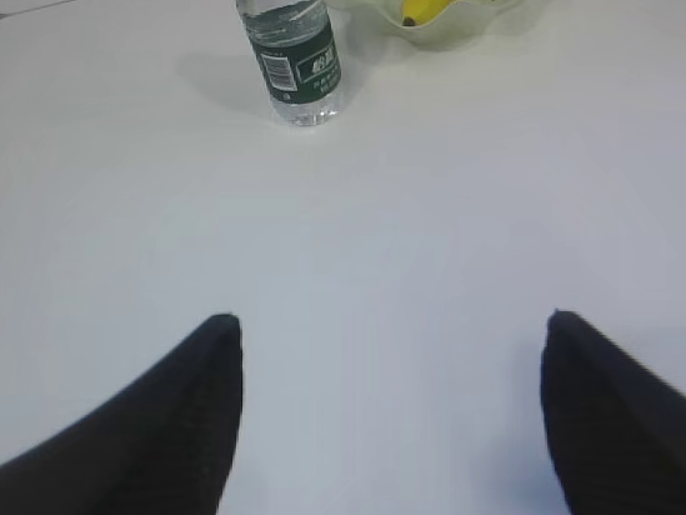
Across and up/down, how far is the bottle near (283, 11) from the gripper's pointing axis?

67 mm left / 40 mm up

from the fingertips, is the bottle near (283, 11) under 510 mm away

yes

